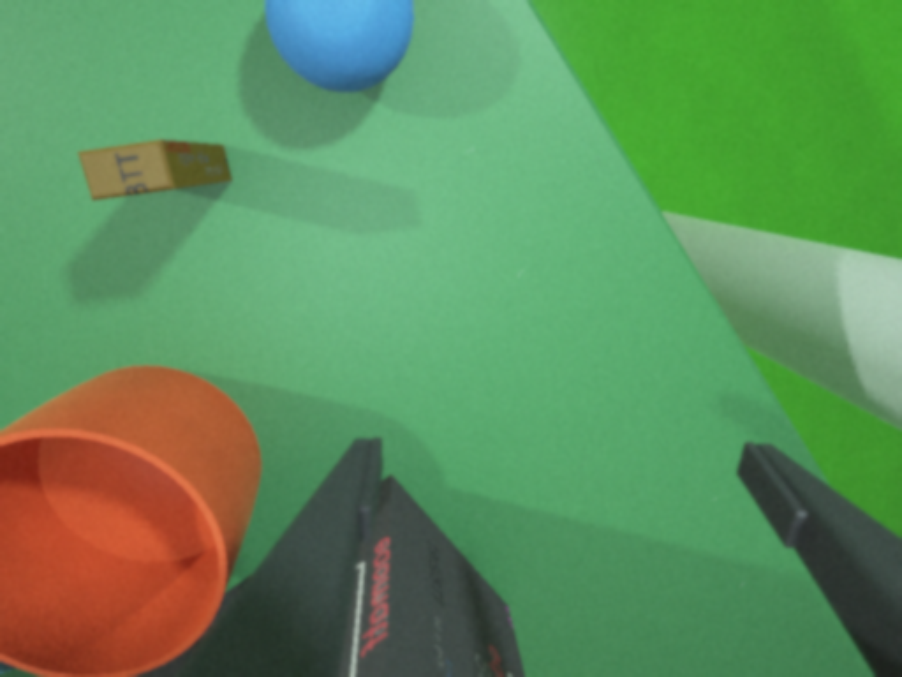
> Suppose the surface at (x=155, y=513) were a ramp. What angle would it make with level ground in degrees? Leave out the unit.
0
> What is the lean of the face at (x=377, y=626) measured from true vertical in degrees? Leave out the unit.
0
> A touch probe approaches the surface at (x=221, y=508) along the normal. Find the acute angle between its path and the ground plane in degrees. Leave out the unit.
0
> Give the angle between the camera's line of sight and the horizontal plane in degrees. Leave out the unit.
73
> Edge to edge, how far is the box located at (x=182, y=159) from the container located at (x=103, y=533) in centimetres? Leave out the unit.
5.7
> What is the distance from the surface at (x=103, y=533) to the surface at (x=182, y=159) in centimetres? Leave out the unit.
14.3
